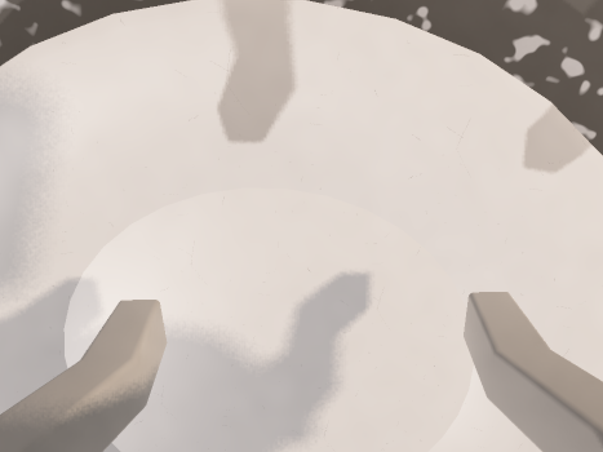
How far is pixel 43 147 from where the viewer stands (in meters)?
0.14

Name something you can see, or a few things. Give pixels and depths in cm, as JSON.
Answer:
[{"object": "plate", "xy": [269, 279], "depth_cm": 16.0}]

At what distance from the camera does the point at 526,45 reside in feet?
0.44

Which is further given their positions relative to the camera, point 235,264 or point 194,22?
point 235,264

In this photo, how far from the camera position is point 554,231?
14.1 centimetres

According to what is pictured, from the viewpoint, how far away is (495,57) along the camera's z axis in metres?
0.14

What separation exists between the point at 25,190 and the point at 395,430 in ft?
0.42

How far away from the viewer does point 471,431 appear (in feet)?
0.60

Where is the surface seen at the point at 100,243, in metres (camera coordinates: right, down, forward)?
(-0.053, 0.005, 0.156)

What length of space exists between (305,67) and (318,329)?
0.08 meters

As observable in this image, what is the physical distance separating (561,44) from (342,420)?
0.401ft

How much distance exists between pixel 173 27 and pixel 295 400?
114mm

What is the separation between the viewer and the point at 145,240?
0.511 feet

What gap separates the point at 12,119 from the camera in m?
0.13

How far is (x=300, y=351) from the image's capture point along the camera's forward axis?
0.564 feet

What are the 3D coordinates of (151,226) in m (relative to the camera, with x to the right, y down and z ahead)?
(-0.039, 0.000, 0.154)

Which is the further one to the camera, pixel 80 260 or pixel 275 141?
pixel 80 260
